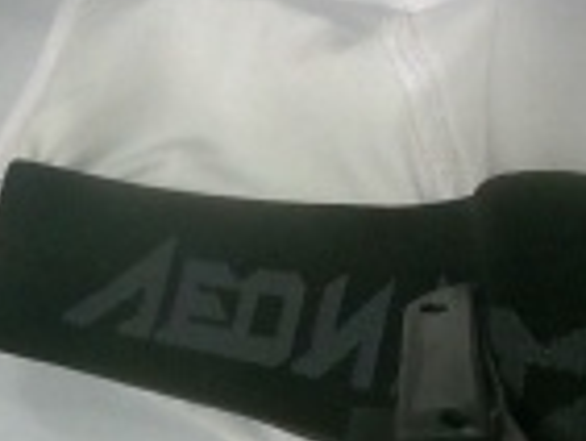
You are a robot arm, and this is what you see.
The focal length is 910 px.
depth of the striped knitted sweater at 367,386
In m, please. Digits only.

not visible

Does the photo show a black waistband?

yes

Judging from the image, how far is pixel 160,372 from pixel 155,205 in m? Digits only.

0.031

